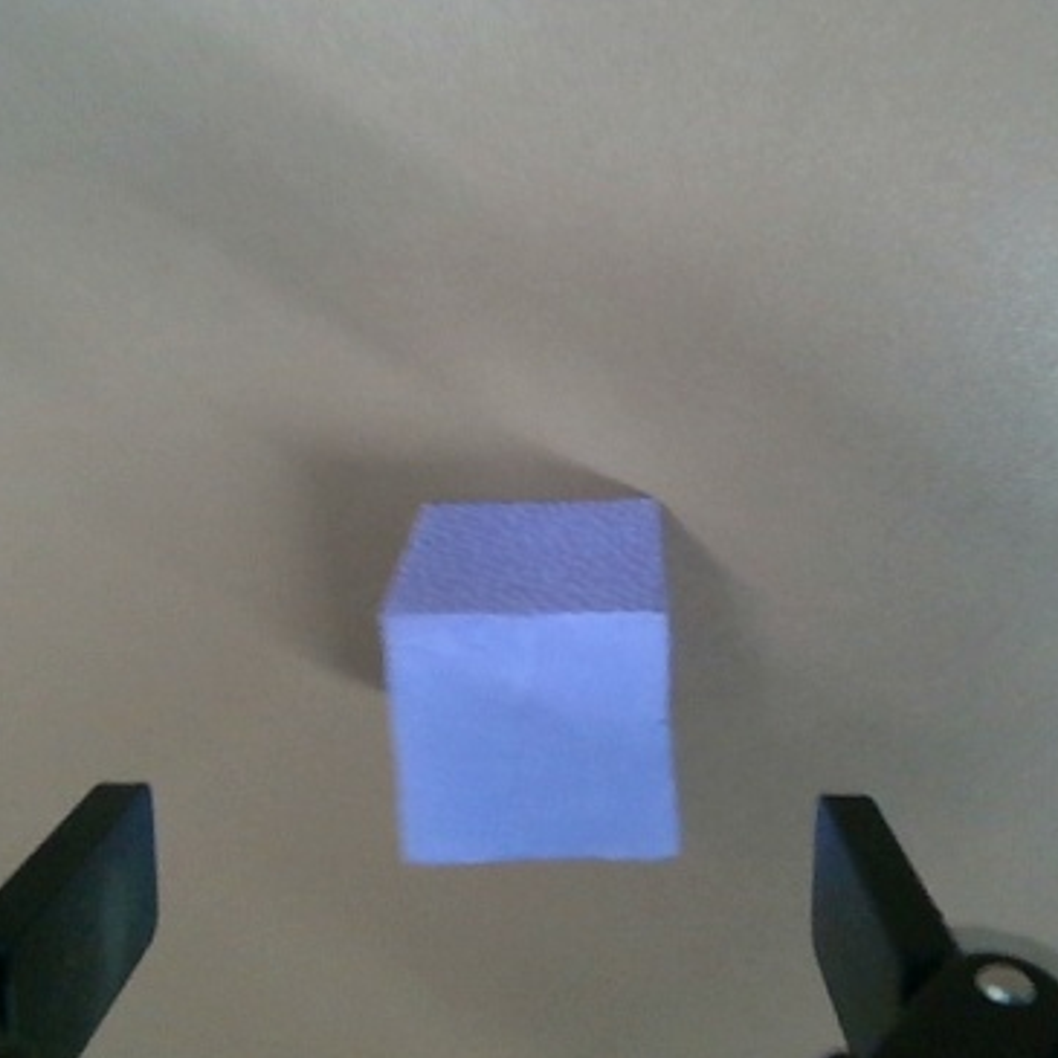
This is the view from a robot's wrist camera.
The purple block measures 5.9 centimetres across.
